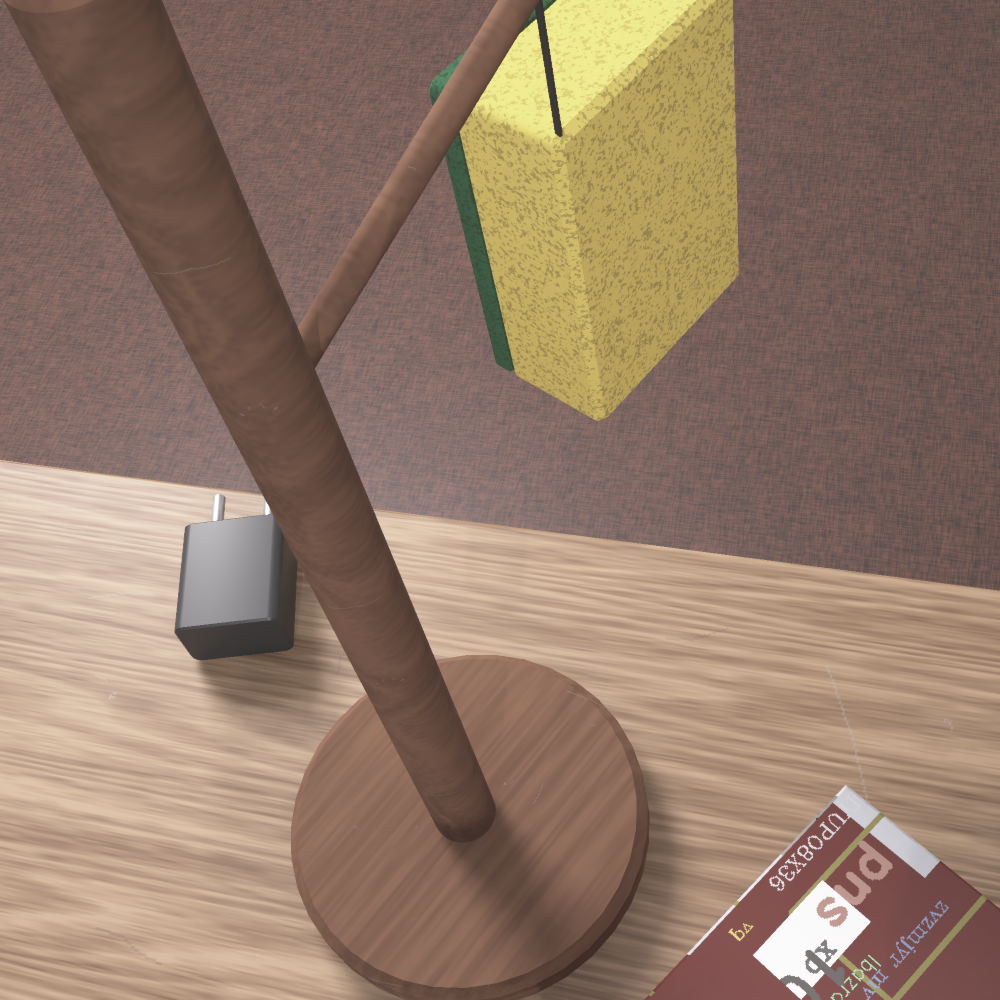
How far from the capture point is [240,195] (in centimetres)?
21.7

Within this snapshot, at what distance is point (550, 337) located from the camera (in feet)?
1.149

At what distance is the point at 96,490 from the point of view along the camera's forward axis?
1.743 ft

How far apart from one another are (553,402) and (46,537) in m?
0.884

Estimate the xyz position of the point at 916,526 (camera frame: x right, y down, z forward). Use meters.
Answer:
(0.364, 0.023, 1.233)

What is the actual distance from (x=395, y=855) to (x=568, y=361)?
16.2cm

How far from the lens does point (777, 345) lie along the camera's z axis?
136.8 centimetres

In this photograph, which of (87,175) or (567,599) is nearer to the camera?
(567,599)

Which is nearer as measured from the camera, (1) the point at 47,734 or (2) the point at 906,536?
(1) the point at 47,734

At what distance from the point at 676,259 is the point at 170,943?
9.98 inches

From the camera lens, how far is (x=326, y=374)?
1437 mm

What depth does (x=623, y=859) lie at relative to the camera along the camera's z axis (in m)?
0.406

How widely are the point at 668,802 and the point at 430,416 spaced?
980 mm

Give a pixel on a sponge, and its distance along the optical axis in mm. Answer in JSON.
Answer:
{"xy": [603, 193], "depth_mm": 311}

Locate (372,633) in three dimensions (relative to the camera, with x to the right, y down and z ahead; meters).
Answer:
(-0.028, 0.029, 0.311)

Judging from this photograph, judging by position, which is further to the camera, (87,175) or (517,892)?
(87,175)

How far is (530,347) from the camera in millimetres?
361

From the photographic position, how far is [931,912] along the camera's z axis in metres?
0.329
